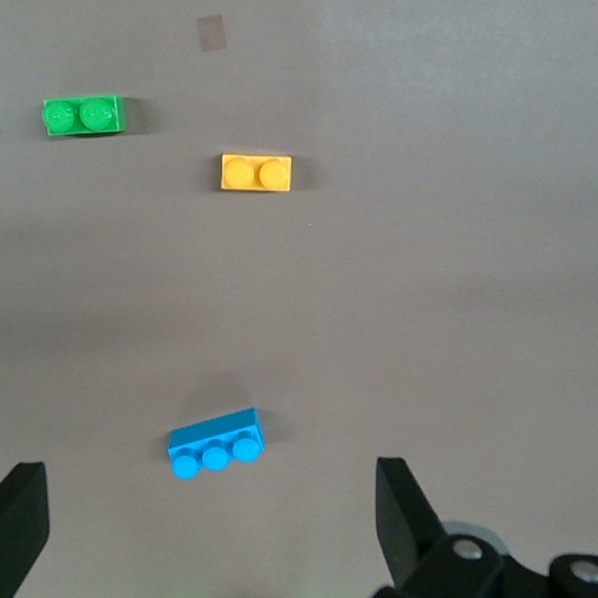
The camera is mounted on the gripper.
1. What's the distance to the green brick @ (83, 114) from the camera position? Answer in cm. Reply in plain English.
The green brick @ (83, 114) lies at roughly 47.3 cm from the camera.
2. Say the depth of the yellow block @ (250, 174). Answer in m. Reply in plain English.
The depth of the yellow block @ (250, 174) is 0.493 m.
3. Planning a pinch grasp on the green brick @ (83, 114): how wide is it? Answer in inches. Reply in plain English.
To grasp the green brick @ (83, 114), the gripper must open about 1.2 in.
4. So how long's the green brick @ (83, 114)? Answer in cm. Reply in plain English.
The longest measurement of the green brick @ (83, 114) is around 6.8 cm.
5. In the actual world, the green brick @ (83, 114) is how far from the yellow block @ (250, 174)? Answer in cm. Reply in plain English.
Going straight from the green brick @ (83, 114) to the yellow block @ (250, 174) covers 15.1 cm.
